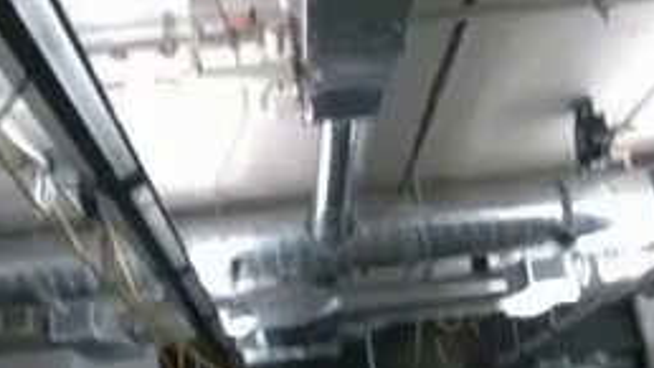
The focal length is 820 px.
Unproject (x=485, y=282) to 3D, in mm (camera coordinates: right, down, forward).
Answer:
(1066, 673, 5511)

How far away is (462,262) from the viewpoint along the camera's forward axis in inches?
211.80

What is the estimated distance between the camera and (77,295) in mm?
4829

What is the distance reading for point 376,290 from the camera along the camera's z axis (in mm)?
5515

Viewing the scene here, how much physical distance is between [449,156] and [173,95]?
166.9cm

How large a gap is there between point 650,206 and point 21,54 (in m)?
3.813

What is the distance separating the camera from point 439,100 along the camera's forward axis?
394.8cm

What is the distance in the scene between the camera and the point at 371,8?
2.679m

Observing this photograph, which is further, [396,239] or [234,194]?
[396,239]

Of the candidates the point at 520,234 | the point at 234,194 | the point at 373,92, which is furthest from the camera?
the point at 520,234

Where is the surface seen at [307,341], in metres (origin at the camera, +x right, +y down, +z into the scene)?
(-0.134, 1.104, 5.661)

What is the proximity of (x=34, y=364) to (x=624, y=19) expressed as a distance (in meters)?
4.228

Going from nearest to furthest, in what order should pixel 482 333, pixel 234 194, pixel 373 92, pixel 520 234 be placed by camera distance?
pixel 373 92, pixel 234 194, pixel 520 234, pixel 482 333

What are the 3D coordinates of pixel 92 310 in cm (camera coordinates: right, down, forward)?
(-145.7, 78.9, 500.9)

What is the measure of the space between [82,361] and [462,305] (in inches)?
105.22

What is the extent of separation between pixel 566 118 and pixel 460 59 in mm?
897

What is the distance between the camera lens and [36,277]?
180.25 inches

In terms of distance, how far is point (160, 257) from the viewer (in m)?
3.483

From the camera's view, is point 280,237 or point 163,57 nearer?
point 163,57

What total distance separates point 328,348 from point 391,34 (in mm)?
3384

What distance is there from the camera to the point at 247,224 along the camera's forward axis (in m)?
4.671

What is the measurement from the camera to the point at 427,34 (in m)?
3.433

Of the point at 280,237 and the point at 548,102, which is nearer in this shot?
the point at 548,102
